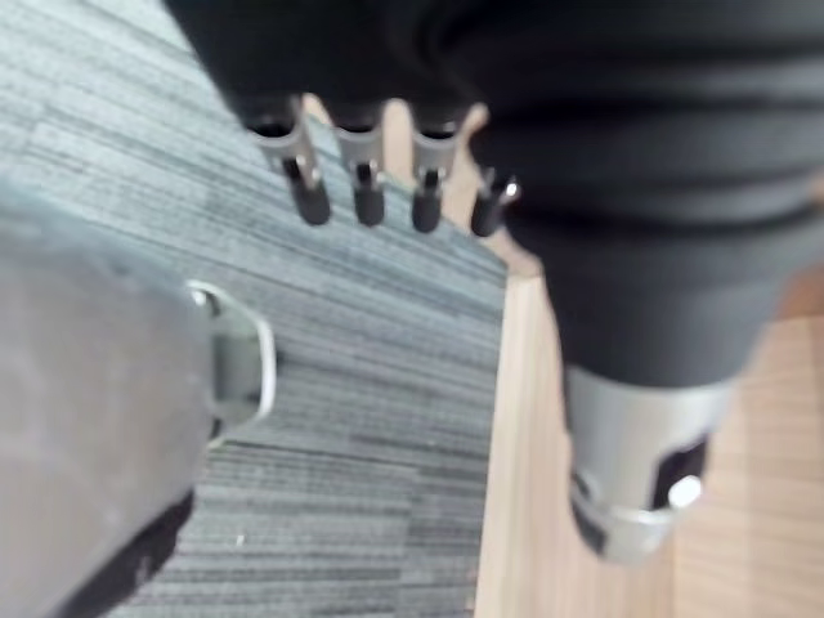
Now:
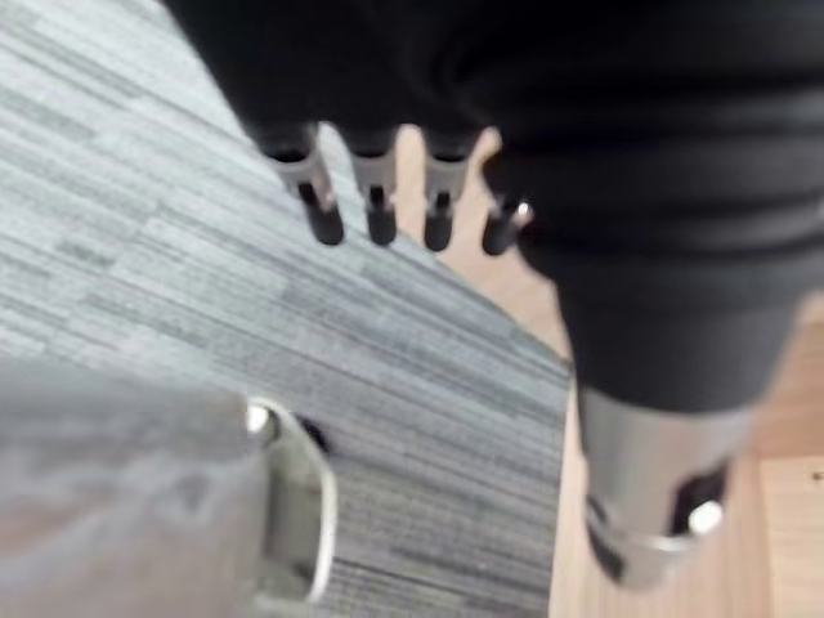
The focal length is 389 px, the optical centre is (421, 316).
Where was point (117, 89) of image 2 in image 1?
out of view
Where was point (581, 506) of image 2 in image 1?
[515, 387]
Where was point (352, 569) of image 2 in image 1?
[317, 457]
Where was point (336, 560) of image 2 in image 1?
[301, 451]
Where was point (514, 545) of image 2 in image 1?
[458, 424]
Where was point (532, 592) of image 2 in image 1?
[475, 458]
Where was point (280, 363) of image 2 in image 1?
[216, 278]
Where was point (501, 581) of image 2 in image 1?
[448, 453]
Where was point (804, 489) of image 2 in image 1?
hidden
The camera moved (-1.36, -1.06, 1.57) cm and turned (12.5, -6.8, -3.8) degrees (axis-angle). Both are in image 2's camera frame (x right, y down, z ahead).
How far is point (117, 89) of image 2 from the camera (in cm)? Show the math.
Match in image 1: out of view, so can't triangulate
Depth by eye ≈ 44.7 cm
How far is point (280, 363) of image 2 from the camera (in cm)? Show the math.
Match in image 1: (216, 278)
Lens distortion: small
Without the rotation = (216, 278) rotated by (-12.5, 6.8, 3.8) degrees = (272, 352)
Shift in y = 352 − 363 = -11 px
Pixels from centre = 352 − 316 = 36 px
Depth = (focal length × move down − pixels from centre × move ahead) ÷ shift = (389 × (-1.06) − 36 × 1.57) ÷ (-11) = (-412.34 − 56.52) ÷ (-11) = -468.86 ÷ (-11) = 42.6 cm
